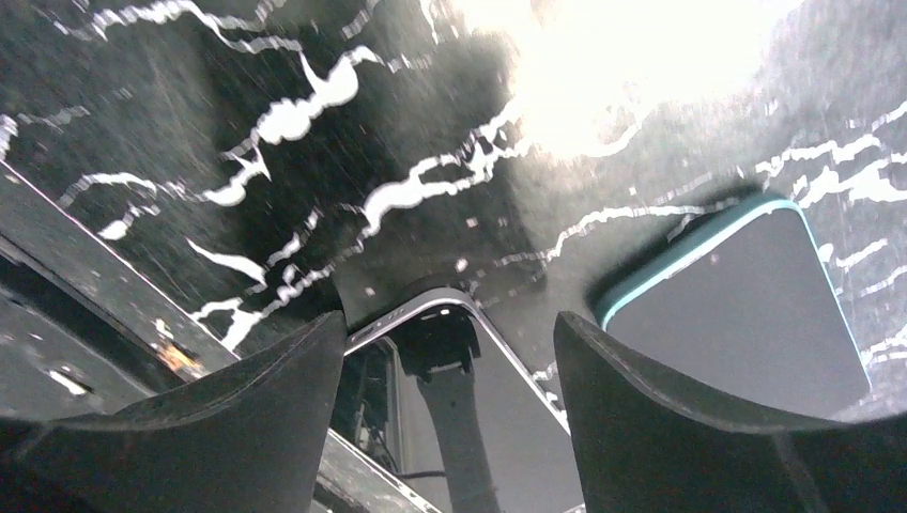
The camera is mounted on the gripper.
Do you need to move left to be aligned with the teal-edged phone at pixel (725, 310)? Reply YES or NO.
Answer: NO
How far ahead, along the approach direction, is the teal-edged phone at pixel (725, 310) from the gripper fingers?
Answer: 12 mm
